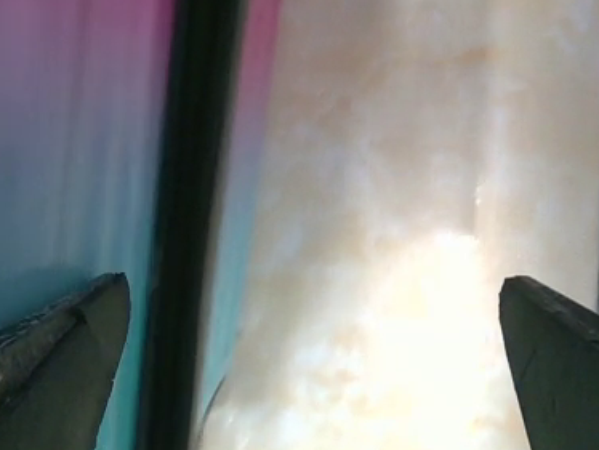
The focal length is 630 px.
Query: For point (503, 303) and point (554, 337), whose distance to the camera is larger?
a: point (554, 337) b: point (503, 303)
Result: b
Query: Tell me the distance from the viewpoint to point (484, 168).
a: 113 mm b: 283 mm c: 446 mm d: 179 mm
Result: b
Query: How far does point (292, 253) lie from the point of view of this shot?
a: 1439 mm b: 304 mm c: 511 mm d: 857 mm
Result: b
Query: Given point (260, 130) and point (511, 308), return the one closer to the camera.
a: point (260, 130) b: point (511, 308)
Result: b
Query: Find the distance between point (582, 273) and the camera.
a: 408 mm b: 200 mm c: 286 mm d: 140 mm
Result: c
